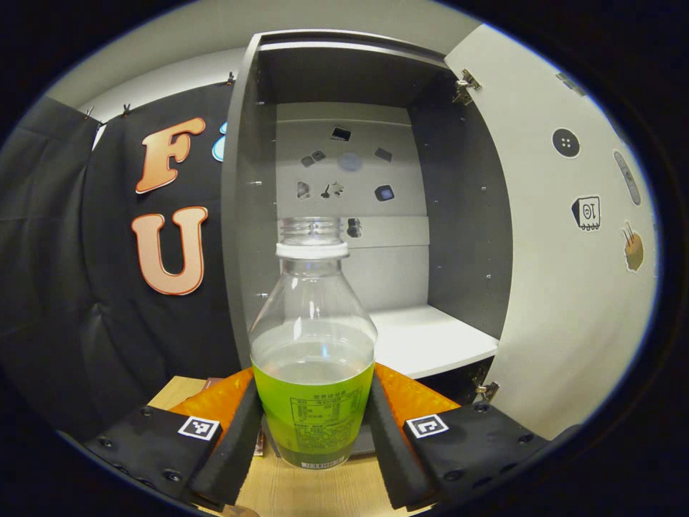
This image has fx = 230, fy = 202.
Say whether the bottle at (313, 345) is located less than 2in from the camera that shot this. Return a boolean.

False

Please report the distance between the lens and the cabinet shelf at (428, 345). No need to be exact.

12in

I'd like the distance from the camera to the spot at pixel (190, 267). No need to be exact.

22in

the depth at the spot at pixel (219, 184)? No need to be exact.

23in

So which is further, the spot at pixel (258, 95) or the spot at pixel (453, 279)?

The spot at pixel (453, 279)

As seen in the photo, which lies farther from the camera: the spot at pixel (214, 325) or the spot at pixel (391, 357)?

The spot at pixel (214, 325)

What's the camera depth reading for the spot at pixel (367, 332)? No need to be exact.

4in

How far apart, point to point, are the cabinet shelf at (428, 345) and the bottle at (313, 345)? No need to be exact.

11in

